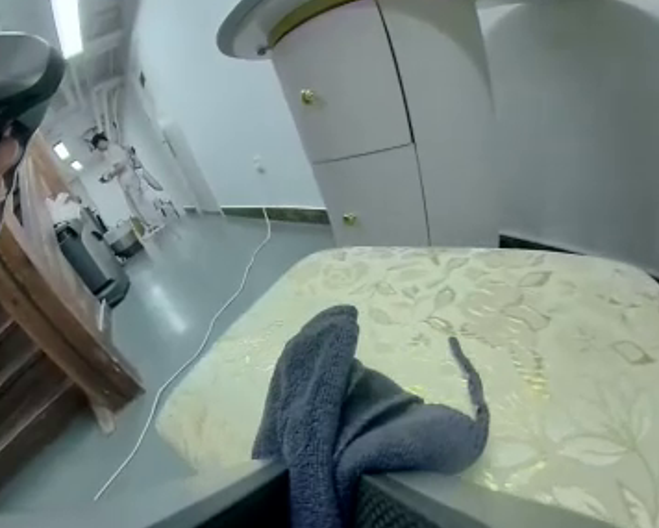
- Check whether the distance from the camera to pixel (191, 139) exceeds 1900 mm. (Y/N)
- Y
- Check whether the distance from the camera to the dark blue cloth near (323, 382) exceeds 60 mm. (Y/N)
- Y
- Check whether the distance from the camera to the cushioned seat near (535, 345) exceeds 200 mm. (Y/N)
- N
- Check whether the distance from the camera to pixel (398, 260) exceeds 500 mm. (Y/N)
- N
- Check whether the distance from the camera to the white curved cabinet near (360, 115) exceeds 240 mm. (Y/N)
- Y
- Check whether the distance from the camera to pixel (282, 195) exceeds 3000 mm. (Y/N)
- N
